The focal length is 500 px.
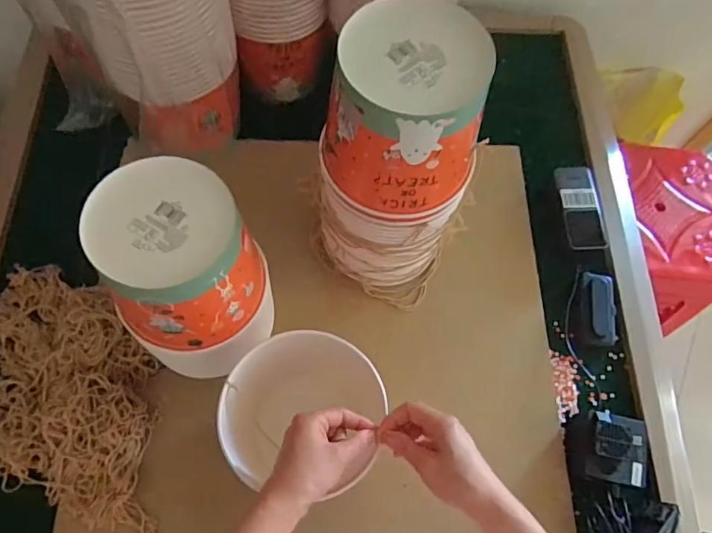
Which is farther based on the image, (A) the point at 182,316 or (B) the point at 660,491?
(B) the point at 660,491

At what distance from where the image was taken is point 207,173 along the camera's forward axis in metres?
0.450

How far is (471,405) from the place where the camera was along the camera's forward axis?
0.639m

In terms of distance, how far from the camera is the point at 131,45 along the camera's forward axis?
0.508 metres

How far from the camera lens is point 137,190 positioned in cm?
44.4

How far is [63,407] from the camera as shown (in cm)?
54.3

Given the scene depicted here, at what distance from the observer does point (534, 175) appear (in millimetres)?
778

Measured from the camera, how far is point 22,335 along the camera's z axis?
0.604 meters

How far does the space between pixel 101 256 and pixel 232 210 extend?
114 mm

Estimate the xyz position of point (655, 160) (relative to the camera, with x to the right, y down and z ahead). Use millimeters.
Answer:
(594, -207, 1018)

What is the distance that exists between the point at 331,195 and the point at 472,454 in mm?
296

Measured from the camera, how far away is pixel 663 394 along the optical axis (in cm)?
65.3

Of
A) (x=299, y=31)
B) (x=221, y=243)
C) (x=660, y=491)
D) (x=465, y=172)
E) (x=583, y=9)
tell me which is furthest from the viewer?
(x=583, y=9)

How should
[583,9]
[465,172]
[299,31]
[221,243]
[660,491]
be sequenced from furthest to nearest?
[583,9] → [299,31] → [660,491] → [465,172] → [221,243]

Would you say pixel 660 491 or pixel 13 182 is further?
pixel 13 182

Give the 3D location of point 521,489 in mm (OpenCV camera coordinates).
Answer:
(199, 269, 595)

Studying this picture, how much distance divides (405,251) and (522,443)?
0.925ft

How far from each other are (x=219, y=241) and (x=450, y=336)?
353mm

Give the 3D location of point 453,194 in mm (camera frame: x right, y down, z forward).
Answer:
(101, -74, 531)

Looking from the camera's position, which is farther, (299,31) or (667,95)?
(667,95)

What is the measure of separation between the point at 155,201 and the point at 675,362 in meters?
1.495

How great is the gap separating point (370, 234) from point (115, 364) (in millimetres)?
336

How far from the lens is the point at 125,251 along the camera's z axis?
0.429 meters
